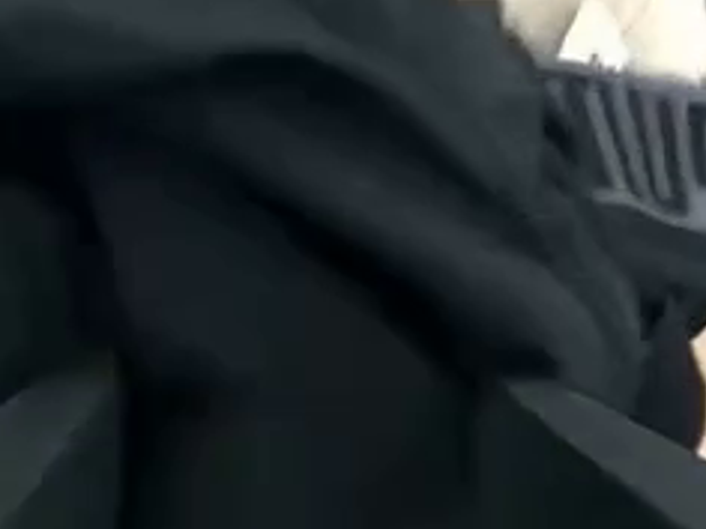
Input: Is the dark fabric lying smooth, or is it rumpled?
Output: It is rumpled.
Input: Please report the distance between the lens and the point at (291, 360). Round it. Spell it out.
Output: eleven centimetres
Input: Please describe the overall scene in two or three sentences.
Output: Dark, nearly black cloth with soft folds and deep shadows occupies most of the image. At the upper right there is a grey object with a row of slats or ribs, and beyond it a bright, pale area is visible. Greyish angular shapes, possibly parts of the gripper, appear at the lower left and lower right corners.
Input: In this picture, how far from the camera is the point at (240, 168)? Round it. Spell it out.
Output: eleven centimetres
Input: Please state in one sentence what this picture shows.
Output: The picture shows a blurry close-up of dark, rumpled fabric filling most of the view, with a grey slatted or ribbed object at the upper right.
